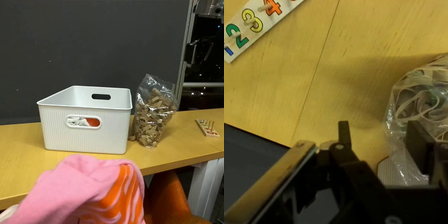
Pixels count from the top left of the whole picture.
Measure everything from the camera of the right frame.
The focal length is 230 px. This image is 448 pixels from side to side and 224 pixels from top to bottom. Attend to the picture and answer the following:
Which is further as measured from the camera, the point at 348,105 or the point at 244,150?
the point at 244,150

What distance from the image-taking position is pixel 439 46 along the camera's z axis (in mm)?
378

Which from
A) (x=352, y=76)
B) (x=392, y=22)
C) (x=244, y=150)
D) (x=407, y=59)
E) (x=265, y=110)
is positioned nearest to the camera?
(x=392, y=22)

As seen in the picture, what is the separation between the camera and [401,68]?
410 millimetres

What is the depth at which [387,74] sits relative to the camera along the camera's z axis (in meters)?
0.420

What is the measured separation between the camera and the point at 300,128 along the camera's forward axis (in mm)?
526

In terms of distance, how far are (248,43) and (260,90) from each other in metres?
0.102

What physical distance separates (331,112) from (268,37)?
0.190 meters

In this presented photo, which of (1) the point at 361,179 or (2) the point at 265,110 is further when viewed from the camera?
(2) the point at 265,110

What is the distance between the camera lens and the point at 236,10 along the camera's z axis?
0.405m

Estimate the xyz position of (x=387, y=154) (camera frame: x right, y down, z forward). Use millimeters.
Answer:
(118, 97, 521)

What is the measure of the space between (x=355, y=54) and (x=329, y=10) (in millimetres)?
85

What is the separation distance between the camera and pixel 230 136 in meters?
0.575

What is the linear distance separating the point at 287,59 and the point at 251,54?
0.072 meters

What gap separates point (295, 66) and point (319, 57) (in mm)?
54

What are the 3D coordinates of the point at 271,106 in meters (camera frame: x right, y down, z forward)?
(-0.142, -0.011, 0.506)

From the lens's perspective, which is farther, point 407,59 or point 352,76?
point 352,76

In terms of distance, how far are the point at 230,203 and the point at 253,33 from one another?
0.345 meters

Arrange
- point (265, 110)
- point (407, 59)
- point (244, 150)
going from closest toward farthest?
point (407, 59) → point (265, 110) → point (244, 150)

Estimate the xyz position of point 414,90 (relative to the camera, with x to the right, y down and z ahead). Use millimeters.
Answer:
(96, -26, 279)

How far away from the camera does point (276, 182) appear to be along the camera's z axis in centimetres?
9.4

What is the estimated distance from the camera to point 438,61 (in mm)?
344

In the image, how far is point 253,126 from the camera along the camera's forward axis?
547 millimetres
